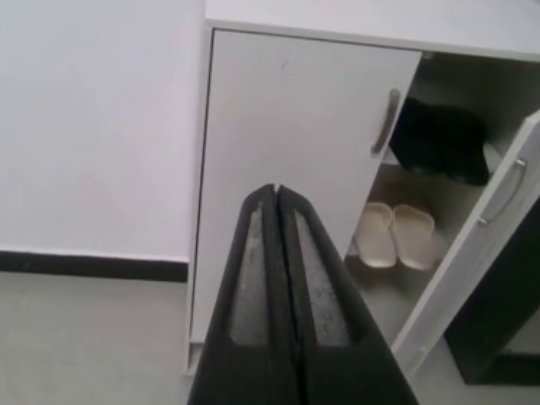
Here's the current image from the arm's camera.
1. quick check: the surface at (275, 104) or the surface at (110, 62) closer to cam?
the surface at (275, 104)
2. quick check: the surface at (192, 16) or the surface at (177, 128) closer to cam?
the surface at (192, 16)
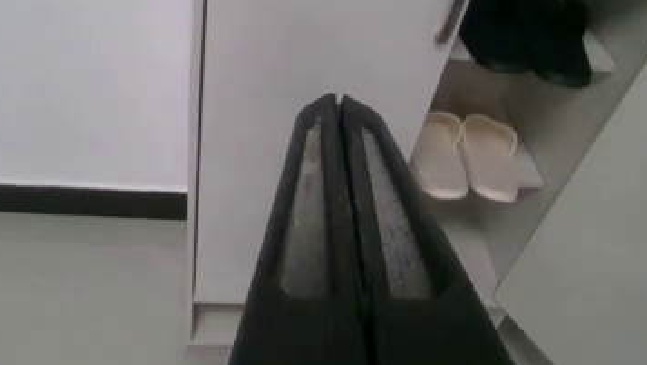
3. quick check: the surface at (542, 115) or the surface at (477, 224) closer to cam?
the surface at (542, 115)
4. quick check: the surface at (515, 253) or the surface at (104, 224) closer to cam?
the surface at (515, 253)
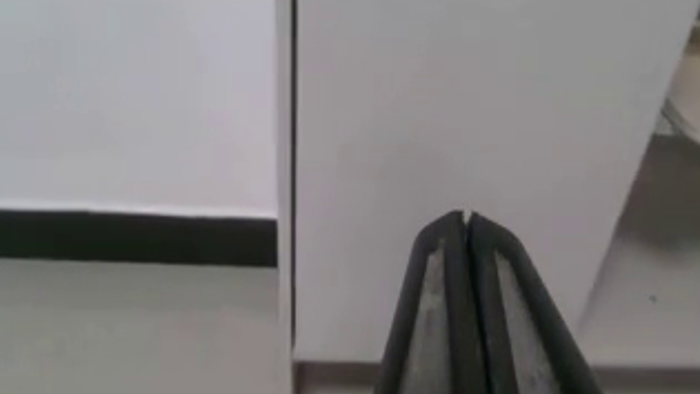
5. quick check: the surface at (47, 45) or the surface at (321, 47) closer to cam?
the surface at (321, 47)
6. quick check: the surface at (96, 143) or the surface at (345, 18) closer to cam?
the surface at (345, 18)
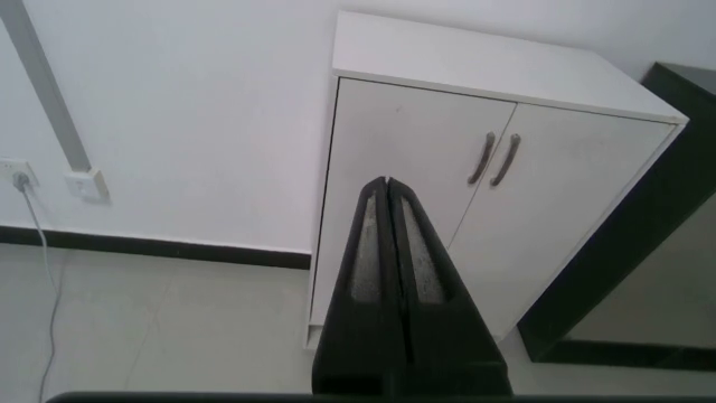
7. quick check: the surface at (661, 132) or the surface at (289, 75) closer to cam?
the surface at (661, 132)
8. quick check: the surface at (217, 269) or the surface at (313, 263) closer to cam?
the surface at (313, 263)
